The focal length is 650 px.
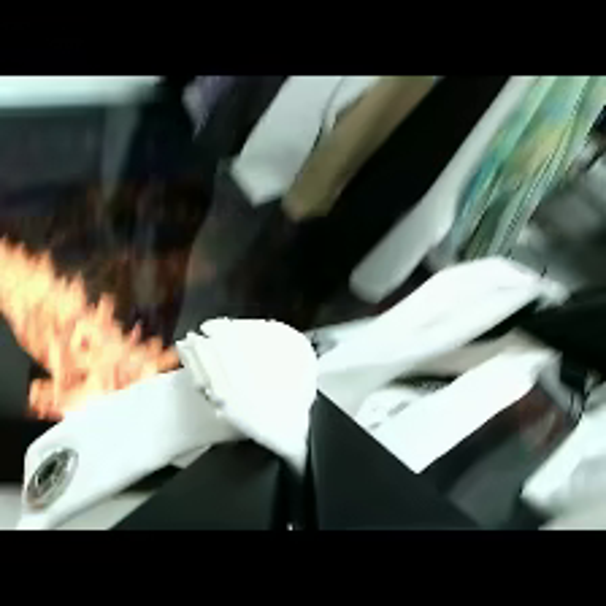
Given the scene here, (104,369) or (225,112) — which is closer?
(104,369)

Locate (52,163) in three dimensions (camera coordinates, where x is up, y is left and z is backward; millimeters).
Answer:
(200, 307, -867)

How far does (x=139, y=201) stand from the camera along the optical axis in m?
0.901

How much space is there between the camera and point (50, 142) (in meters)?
0.888

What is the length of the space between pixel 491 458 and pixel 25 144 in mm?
759

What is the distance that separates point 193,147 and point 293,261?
0.248m

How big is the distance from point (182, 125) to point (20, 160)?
11.40 inches

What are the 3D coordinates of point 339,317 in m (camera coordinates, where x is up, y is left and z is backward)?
(-0.006, -0.082, -0.941)

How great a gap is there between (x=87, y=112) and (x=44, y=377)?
0.467m

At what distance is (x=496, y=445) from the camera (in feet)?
3.001

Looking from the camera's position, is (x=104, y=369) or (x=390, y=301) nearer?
(x=104, y=369)

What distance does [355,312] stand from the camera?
37.92 inches

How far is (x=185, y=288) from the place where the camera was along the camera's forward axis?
0.842m

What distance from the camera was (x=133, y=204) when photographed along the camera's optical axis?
35.17 inches

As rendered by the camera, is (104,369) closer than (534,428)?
Yes

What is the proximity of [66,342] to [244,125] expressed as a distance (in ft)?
1.684

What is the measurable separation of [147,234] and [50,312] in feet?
0.648

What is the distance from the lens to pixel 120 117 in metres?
0.986

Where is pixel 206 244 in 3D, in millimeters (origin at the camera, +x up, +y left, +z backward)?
(96, 106, -910)

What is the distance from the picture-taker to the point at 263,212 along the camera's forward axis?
1010 millimetres

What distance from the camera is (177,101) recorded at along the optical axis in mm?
1076
